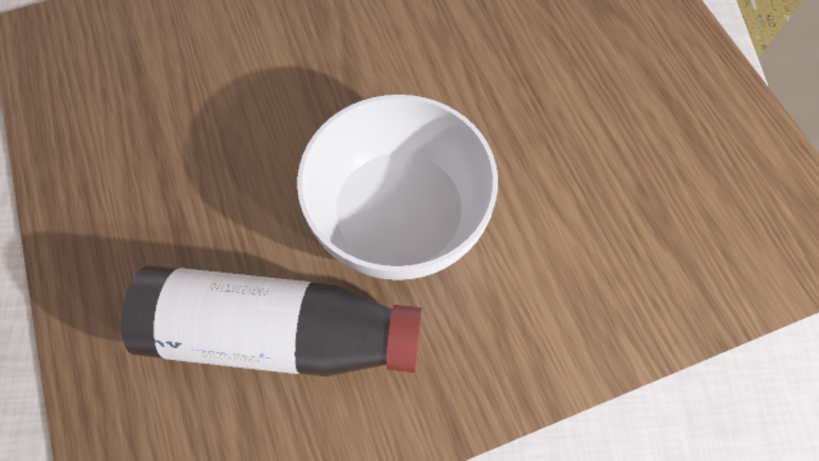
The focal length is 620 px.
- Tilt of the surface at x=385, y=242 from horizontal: 0°
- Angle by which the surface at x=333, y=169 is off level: 56°
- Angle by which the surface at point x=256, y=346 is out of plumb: 46°
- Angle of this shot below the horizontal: 66°
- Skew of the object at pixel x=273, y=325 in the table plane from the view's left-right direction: 6°
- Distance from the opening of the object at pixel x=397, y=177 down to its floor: 0.033 metres
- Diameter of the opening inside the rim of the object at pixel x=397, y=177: 0.092 metres
